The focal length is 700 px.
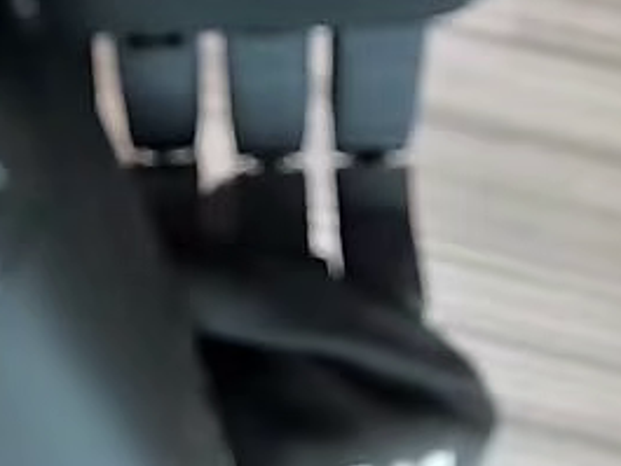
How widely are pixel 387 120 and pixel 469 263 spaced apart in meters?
0.575

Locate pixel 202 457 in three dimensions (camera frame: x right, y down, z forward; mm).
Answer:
(-14, 28, 91)

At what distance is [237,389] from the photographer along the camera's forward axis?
130 millimetres

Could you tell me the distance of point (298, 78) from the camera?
138 millimetres

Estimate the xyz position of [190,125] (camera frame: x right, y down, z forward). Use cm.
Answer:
(-2.7, -2.4, 15.4)

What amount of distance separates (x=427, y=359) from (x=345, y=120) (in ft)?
0.156

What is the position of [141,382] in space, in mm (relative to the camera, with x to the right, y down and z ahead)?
(-18, 15, 75)

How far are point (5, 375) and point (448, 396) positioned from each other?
0.094 m

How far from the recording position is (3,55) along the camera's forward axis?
0.058 meters

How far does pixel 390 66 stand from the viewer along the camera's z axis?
0.432ft

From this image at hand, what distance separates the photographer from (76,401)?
0.226 feet

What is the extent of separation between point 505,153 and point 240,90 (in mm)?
616

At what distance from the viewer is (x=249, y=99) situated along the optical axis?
0.140 metres

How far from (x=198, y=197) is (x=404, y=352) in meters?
0.052

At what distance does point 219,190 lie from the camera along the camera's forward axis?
5.86 inches

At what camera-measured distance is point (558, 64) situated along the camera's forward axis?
74.0 cm

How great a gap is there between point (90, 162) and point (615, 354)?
28.56 inches

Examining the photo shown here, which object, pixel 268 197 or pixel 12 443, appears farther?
pixel 268 197

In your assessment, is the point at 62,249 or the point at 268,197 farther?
the point at 268,197

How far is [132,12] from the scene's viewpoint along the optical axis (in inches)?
2.77

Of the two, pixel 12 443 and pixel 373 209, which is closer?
pixel 12 443
